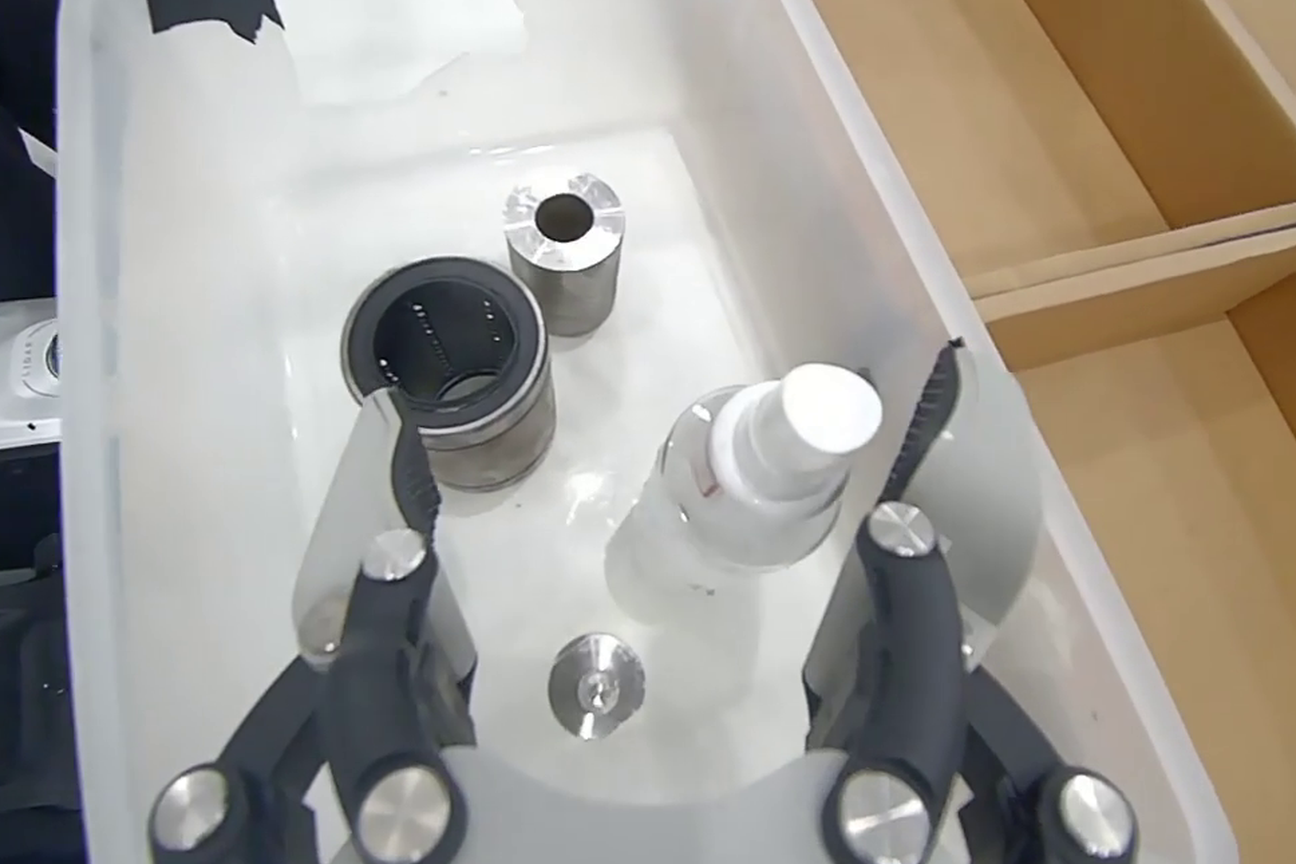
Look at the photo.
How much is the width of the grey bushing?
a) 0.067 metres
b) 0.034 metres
b
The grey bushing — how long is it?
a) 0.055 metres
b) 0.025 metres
a
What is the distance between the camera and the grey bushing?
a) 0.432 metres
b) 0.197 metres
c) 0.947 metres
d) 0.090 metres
b
